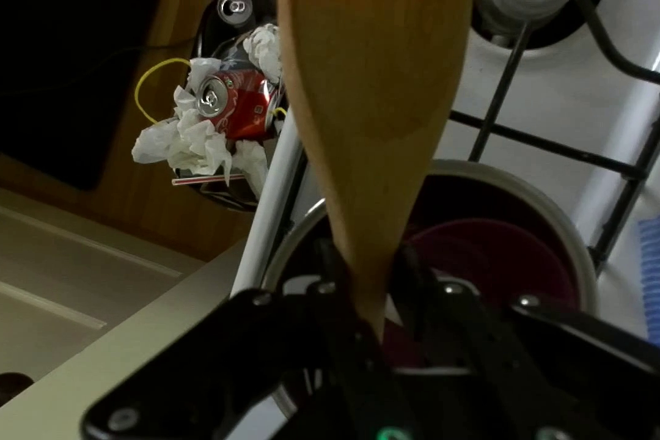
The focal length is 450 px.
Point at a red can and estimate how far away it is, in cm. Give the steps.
Pixel: (237, 98)
Edge pixels: (197, 104), (276, 104)
Span in the image = 276 - 197 = 79 px
Real span ≈ 10.8 cm
Distance = focal length * real span / span in the image = 450 * 10.8 / 79 = 61.5 cm
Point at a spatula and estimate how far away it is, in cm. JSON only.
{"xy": [373, 52], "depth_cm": 12.8}
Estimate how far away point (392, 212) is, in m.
0.148
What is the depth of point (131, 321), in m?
0.621
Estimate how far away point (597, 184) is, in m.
0.328
